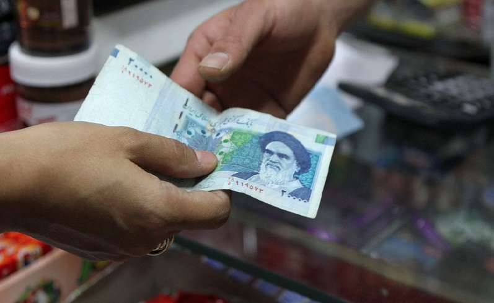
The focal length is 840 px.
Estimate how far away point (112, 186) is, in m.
0.428
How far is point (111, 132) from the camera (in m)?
0.440
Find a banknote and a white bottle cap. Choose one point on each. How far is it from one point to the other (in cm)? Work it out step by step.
Banknote: pixel (224, 134), depth ~ 53.1 cm
White bottle cap: pixel (51, 67), depth ~ 59.7 cm
Gap across the image ~ 13.3 cm
Depth gap = 59.7 - 53.1 = 6.6 cm
Distance = sqrt(gap across the image**2 + depth gap**2) = sqrt(13.3**2 + 6.6**2) = 14.8 cm
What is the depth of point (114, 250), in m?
0.453
